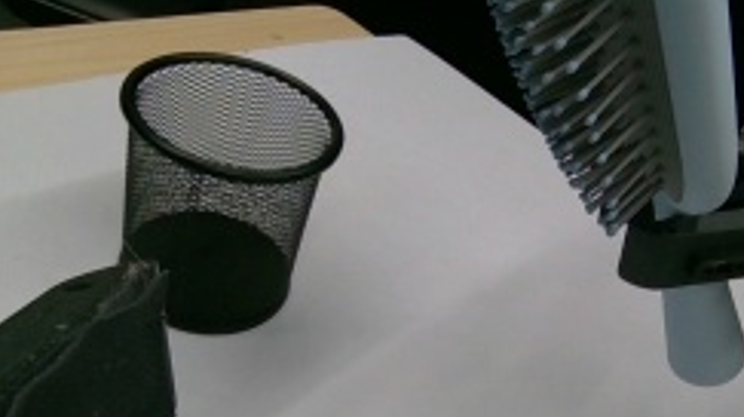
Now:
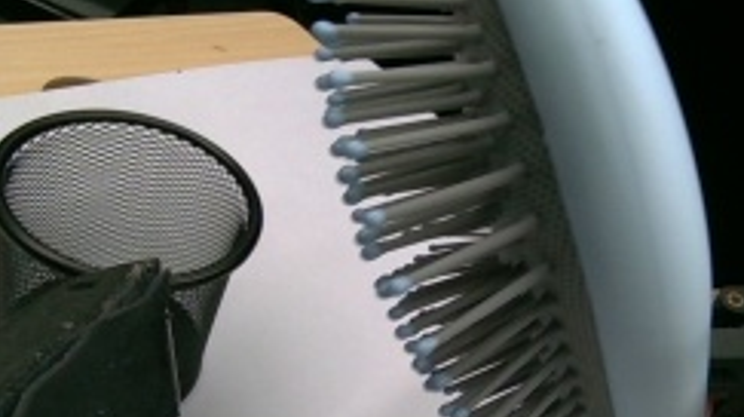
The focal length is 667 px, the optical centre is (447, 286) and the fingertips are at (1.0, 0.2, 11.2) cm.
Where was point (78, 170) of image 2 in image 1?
[185, 100]
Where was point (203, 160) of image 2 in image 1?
[288, 93]
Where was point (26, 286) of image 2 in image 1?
[156, 188]
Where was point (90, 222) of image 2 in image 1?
[200, 139]
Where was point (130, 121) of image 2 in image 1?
[225, 61]
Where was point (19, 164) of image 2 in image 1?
[140, 96]
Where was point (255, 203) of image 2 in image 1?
[336, 124]
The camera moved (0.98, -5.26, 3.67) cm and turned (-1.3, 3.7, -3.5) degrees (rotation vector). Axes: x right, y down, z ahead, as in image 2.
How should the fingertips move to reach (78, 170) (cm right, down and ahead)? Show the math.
Same point in image 1: (185, 100)
Lens distortion: small
Corrected for the turn = (185, 100) rotated by (1.3, -3.7, 3.5) degrees = (145, 61)
Parallax in y = 61 − 170 = -109 px
Pixels from centre = 61 − 286 = -225 px
Depth = (focal length × move down − pixels from centre × move ahead) ÷ parallax = (667 × (-5.26) − (-225) × 3.67) ÷ (-109) = (-3508.42 − (-825.75)) ÷ (-109) = -2682.67 ÷ (-109) = 24.6 cm
Right of the camera = (x − centre x) × depth ÷ focal length = (78 − 447) × 24.6 ÷ 667 = -13.6 cm
Down from the camera = (y − centre y) × depth ÷ focal length = (170 − 286) × 24.6 ÷ 667 = -4.3 cm
Offset = (right, down, depth) − fingertips = (-13.6, -4.3, 24.6) − (1.0, 0.2, 11.2) = (-14.6, -4.5, 13.4) cm
Between the fingers? no
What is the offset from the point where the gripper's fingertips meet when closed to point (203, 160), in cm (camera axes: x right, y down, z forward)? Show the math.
Same point in image 1: (288, 93)
Lens distortion: small
Corrected for the turn = (288, 93) rotated by (1.3, -3.7, 3.5) degrees = (253, 62)
Parallax in y = 62 − 160 = -98 px
Pixels from centre = 62 − 286 = -224 px
Depth = (focal length × move down − pixels from centre × move ahead) ÷ parallax = (667 × (-5.26) − (-224) × 3.67) ÷ (-98) = (-3508.42 − (-822.08)) ÷ (-98) = -2686.34 ÷ (-98) = 27.4 cm
Right of the camera = (x − centre x) × depth ÷ focal length = (203 − 447) × 27.4 ÷ 667 = -10.0 cm
Down from the camera = (y − centre y) × depth ÷ focal length = (160 − 286) × 27.4 ÷ 667 = -5.2 cm
Offset = (right, down, depth) − fingertips = (-10.0, -5.2, 27.4) − (1.0, 0.2, 11.2) = (-11.0, -5.4, 16.2) cm
Between the fingers? no
